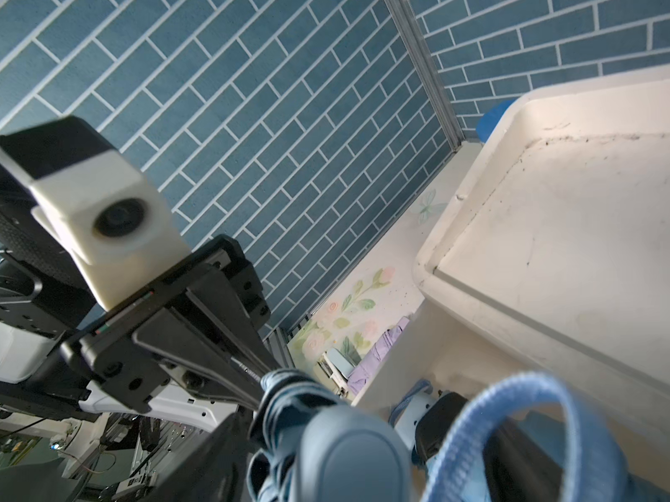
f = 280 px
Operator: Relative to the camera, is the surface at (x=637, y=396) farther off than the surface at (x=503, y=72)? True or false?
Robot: False
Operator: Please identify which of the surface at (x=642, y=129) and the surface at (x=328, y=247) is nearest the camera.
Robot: The surface at (x=642, y=129)
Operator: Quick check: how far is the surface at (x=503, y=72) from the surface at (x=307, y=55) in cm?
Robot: 42.1 cm
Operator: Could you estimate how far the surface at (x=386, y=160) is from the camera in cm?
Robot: 77.6 cm
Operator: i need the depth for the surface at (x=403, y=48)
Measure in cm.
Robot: 70.3 cm
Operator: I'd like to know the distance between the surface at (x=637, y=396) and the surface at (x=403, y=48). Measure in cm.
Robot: 79.0 cm
